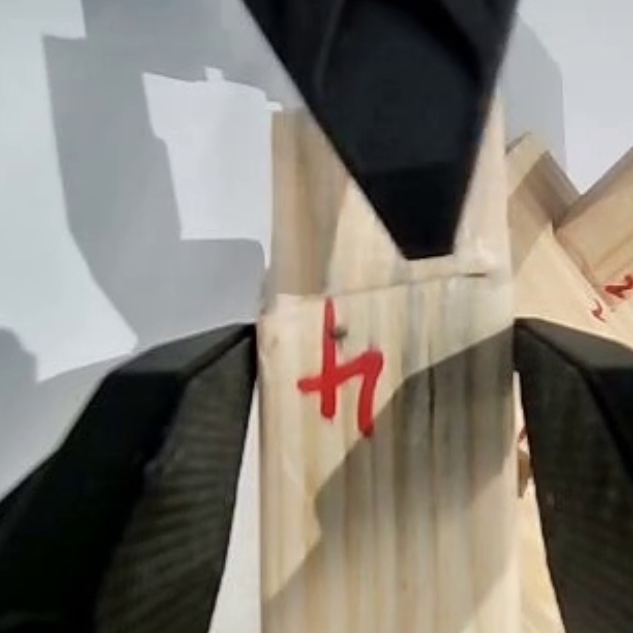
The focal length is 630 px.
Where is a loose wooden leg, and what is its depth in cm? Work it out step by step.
Pixel: (387, 592)
Edges: (262, 434), (516, 433)
Span in pixels = sqrt((516 - 262)**2 + (434 - 433)**2) = 254 px
True span ~ 3.7 cm
Depth = focal length * true span / span in pixels = 630 * 3.7 / 254 = 9.2 cm
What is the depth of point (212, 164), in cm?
17.7
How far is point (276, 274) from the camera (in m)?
0.09
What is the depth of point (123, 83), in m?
0.17
